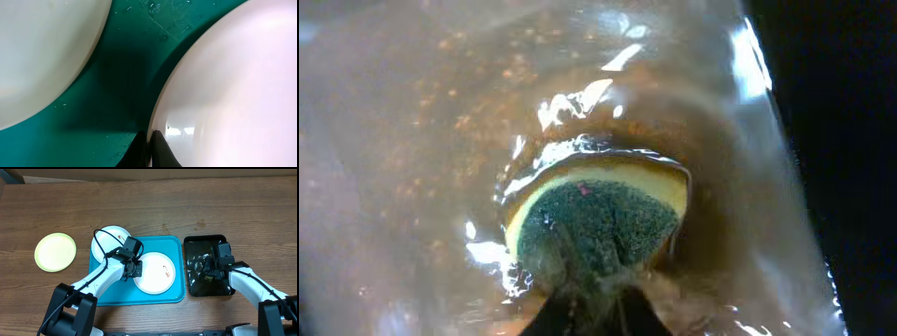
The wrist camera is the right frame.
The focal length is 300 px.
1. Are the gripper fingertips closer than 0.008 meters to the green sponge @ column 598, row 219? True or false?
false
